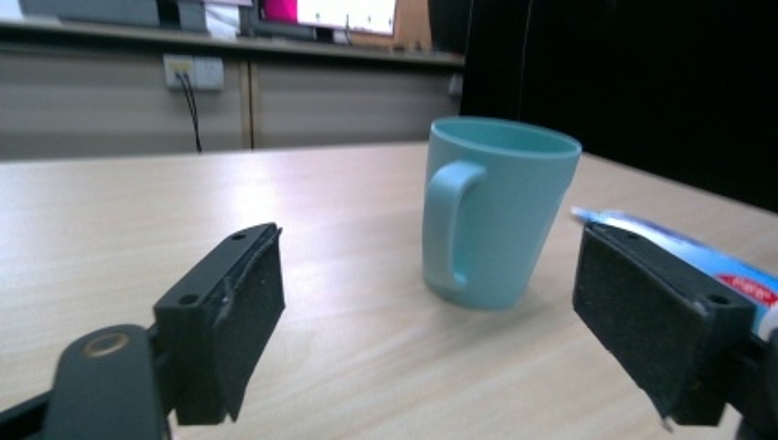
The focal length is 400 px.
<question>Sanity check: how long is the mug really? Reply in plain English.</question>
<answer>4.9 inches or so.</answer>
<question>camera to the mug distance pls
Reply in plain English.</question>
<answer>About 7.7 inches from the camera.</answer>
